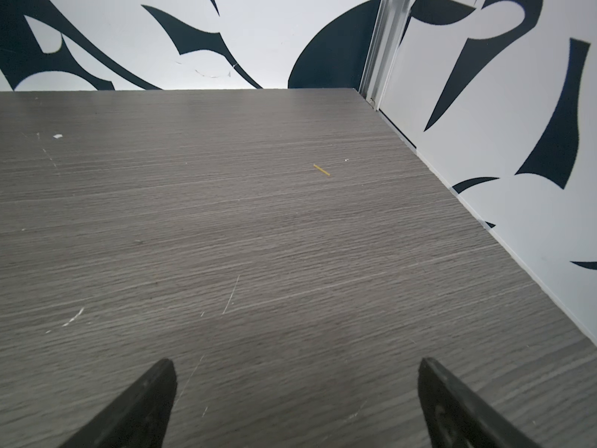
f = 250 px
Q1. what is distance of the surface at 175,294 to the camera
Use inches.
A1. 6.6 inches.

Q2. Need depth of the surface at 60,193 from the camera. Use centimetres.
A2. 21.5 centimetres.

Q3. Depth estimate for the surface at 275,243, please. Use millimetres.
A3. 204 millimetres.

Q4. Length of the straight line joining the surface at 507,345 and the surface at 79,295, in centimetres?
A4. 28.5 centimetres.

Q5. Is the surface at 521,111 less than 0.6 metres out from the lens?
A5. Yes.

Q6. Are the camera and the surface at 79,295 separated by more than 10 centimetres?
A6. Yes.

